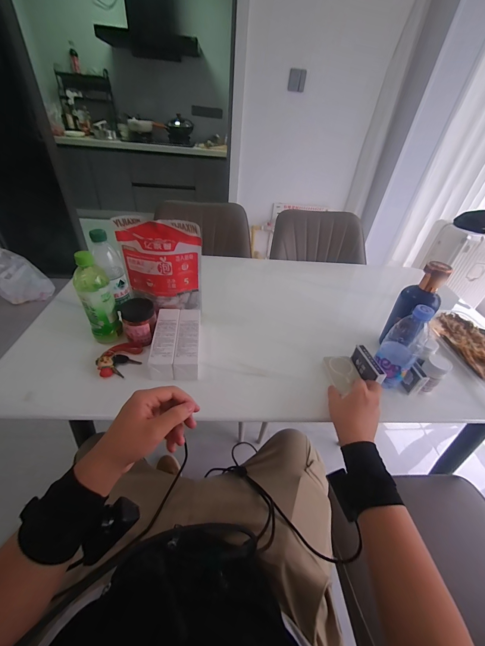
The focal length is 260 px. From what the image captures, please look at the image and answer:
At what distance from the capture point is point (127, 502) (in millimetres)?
341

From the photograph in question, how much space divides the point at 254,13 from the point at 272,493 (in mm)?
2067

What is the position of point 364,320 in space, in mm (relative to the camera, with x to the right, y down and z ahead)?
(1017, -20, 2205)

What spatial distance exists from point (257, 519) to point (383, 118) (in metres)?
2.23

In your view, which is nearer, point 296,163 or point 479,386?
point 479,386

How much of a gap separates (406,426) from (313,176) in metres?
1.79

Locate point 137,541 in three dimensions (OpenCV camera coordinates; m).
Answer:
(-0.186, 0.385, 0.465)

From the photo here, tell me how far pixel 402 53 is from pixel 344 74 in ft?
1.04

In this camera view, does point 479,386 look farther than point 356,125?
No

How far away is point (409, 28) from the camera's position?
1.42 metres

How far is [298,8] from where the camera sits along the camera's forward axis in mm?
1345

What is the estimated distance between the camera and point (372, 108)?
5.427 ft

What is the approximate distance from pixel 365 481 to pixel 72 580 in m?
0.48

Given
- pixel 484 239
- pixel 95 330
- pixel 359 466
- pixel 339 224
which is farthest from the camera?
pixel 484 239

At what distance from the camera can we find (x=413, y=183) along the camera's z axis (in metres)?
1.76

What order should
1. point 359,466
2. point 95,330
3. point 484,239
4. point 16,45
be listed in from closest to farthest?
point 359,466 → point 95,330 → point 16,45 → point 484,239

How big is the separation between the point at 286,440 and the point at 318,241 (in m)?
0.82

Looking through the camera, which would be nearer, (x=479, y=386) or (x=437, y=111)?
(x=479, y=386)

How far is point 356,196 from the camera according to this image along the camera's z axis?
6.365 ft

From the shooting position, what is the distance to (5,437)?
1521 mm

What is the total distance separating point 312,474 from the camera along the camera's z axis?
610 mm

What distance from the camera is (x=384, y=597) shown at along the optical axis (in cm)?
32.9

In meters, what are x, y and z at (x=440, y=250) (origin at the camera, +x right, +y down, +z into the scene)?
(1.450, -0.529, 1.935)
